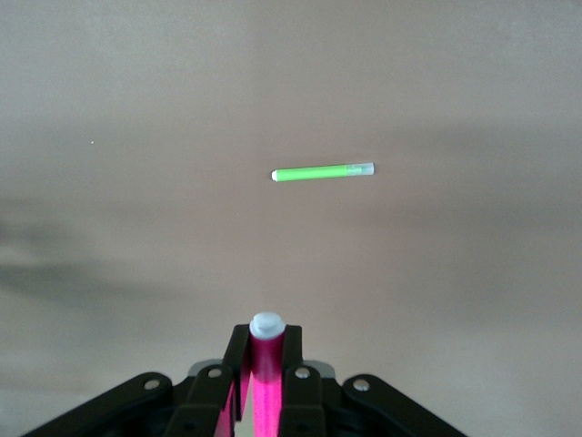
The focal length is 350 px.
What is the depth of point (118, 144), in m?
0.467
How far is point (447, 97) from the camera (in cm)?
42.5
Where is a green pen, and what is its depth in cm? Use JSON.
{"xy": [282, 175], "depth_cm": 47.0}
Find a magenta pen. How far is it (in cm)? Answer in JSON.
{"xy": [267, 327], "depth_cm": 14.3}
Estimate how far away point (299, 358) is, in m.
0.130
